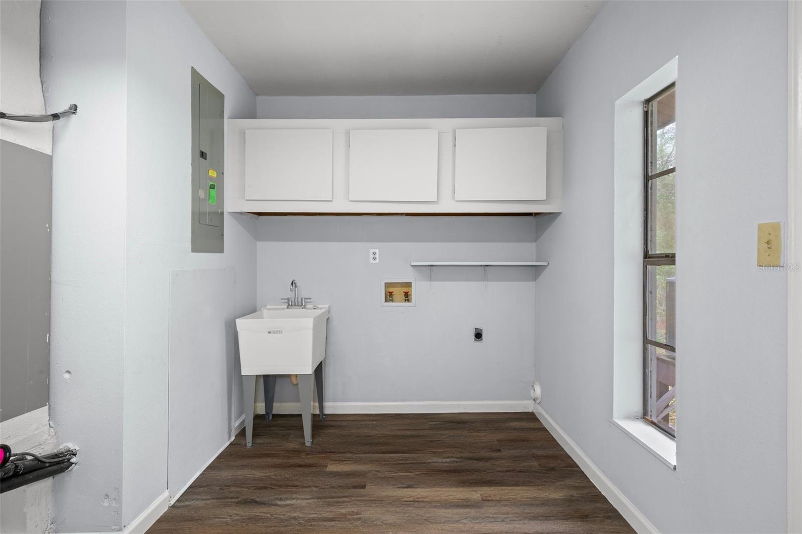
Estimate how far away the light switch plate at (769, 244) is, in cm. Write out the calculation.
Edge pixels: (769, 222), (769, 267)
True size ≈ 13.5 cm
Size in pixels = 267 − 222 = 45 px
Focal length ≈ 440 px
Distance from the camera = focal length × true size ÷ size in pixels = 440 × 13.5 ÷ 45 = 132.0 cm
